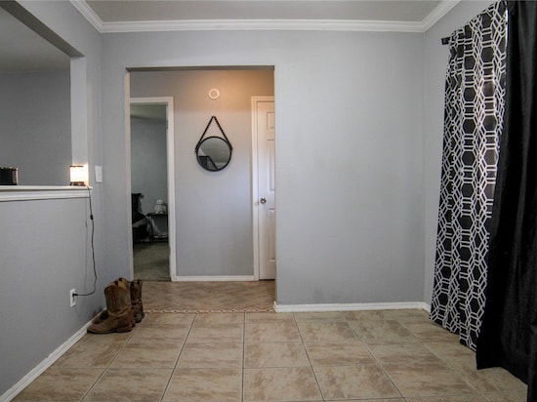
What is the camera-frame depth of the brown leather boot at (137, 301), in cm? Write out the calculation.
Edges: (136, 279), (139, 322)
Real size across the line of sight ≈ 35.0 cm
Size in the image = √((139 − 136)² + (322 − 279)²) = 43 px
Focal length ≈ 320 px
Depth = focal length × real size / size in the image = 320 × 35.0 / 43 = 260.5 cm
